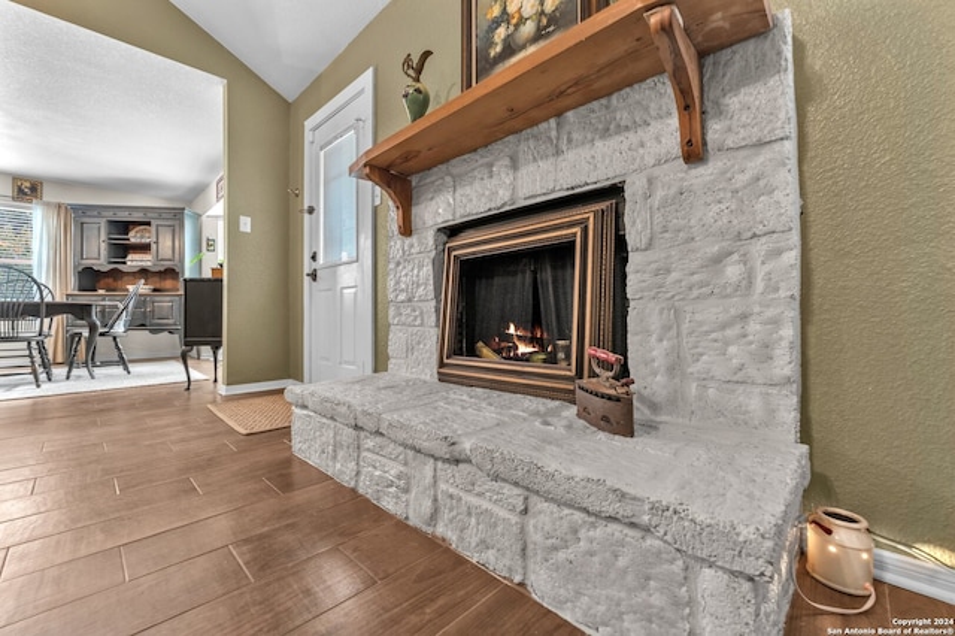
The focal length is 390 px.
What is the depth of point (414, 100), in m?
1.73
